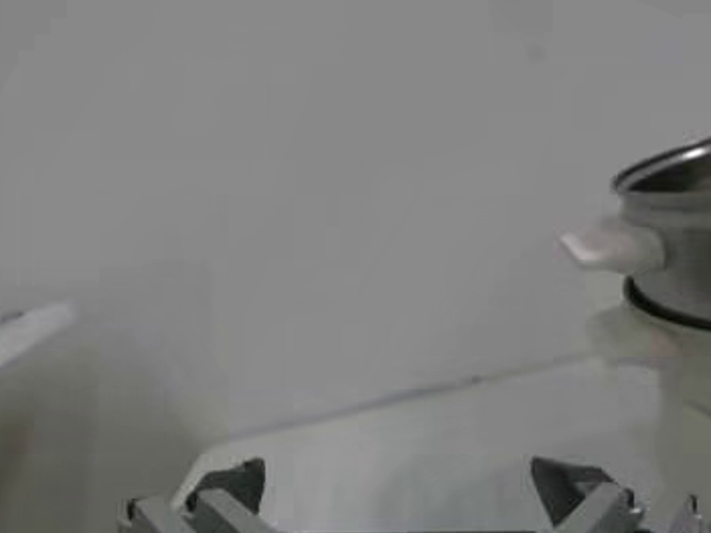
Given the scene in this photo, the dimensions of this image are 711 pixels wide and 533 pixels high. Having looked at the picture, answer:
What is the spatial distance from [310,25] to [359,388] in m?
0.385

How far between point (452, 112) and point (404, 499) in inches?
15.08

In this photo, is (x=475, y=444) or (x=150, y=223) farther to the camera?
(x=150, y=223)

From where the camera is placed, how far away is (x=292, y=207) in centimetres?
71.1

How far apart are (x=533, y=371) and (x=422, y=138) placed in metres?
0.277

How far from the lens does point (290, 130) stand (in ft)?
2.286

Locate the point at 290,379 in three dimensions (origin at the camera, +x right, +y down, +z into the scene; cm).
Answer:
(-7.3, 12.9, 74.9)

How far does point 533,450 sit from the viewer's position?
55.9 cm

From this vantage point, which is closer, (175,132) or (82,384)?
(175,132)

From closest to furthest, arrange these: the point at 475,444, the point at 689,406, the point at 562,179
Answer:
the point at 689,406
the point at 475,444
the point at 562,179

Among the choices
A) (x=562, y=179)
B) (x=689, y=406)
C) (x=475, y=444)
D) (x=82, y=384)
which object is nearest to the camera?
(x=689, y=406)

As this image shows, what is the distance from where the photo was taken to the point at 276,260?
723 millimetres

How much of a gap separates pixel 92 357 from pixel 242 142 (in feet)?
0.978

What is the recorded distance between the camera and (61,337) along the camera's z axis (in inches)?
29.49

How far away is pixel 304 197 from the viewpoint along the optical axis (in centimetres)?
70.9

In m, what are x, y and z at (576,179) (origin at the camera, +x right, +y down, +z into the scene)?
(0.229, -0.089, 0.694)

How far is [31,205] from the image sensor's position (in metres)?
0.721

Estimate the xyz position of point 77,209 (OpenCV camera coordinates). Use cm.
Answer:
(-29.7, -6.0, 72.0)

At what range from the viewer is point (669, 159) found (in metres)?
0.483

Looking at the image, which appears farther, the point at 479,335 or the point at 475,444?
the point at 479,335

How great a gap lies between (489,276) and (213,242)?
11.76 inches

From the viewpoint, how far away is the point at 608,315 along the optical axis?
0.441 m

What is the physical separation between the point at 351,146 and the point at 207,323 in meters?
0.249
